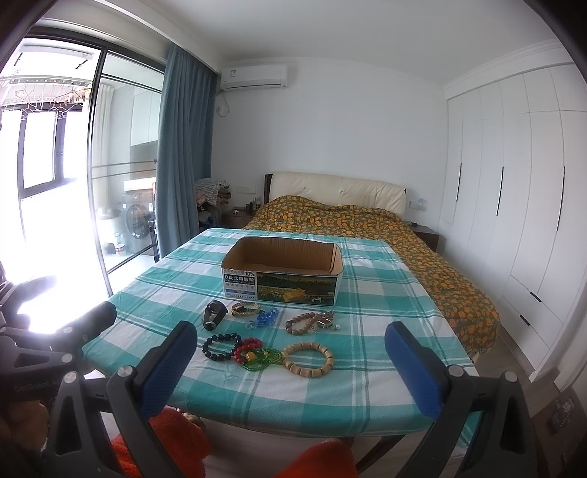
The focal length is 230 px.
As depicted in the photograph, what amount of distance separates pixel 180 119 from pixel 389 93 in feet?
7.901

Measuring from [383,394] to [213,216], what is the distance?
2.574 metres

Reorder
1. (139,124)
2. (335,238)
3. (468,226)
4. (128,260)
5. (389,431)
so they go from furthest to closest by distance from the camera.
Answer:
(139,124), (468,226), (128,260), (335,238), (389,431)

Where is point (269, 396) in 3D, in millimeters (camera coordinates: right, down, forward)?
(-35, 229, 274)

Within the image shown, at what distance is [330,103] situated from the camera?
2.401 metres

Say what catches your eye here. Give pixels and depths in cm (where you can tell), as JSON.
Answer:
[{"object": "woven bangle", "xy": [244, 307]}, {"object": "wooden bead bracelet", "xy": [308, 360]}, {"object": "dark watch", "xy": [214, 315], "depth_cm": 41.6}, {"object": "teal checked tablecloth", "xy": [375, 306], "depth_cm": 52.0}, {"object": "orange-patterned cover", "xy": [368, 228], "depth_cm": 226.9}, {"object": "blue curtain", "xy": [182, 154], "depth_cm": 187.4}]

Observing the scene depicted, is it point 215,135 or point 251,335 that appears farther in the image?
point 215,135

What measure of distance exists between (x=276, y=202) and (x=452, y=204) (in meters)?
2.179

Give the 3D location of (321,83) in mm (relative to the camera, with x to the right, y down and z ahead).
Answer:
(349, -1919, 2328)

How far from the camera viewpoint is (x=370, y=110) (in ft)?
7.762

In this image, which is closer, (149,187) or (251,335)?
(251,335)

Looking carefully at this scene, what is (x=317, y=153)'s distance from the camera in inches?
102.97

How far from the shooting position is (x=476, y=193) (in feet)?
5.951

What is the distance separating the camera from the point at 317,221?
231.3 cm

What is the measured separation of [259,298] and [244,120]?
2.688m

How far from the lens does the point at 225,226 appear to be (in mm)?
2781

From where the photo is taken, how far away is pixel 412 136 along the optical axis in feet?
7.839

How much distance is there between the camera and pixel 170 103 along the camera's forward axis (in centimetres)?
158.7
